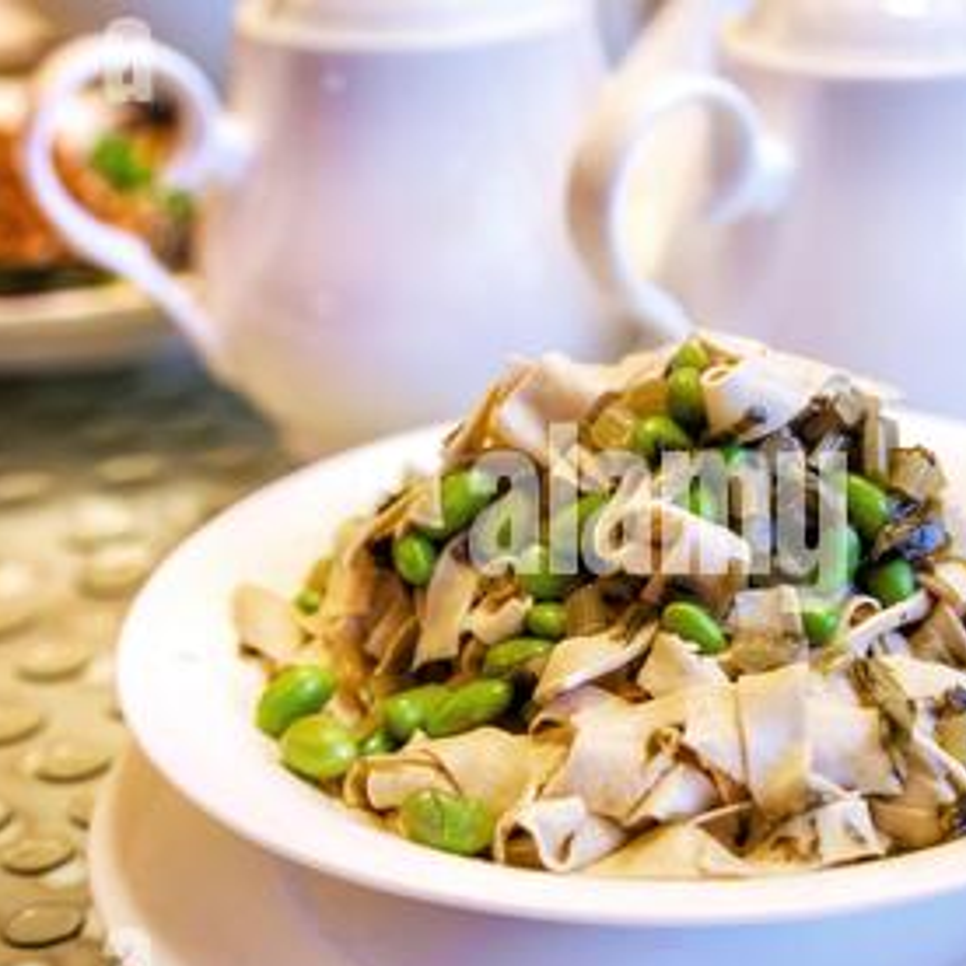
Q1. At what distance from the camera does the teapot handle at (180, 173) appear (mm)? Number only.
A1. 521

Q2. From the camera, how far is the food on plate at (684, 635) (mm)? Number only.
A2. 369

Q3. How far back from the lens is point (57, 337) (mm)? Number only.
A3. 596

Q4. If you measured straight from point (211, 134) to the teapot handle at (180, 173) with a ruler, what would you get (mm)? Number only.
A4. 11

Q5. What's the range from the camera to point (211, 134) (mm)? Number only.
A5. 516

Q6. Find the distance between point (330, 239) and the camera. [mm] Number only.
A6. 515

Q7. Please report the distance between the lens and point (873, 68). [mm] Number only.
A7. 477

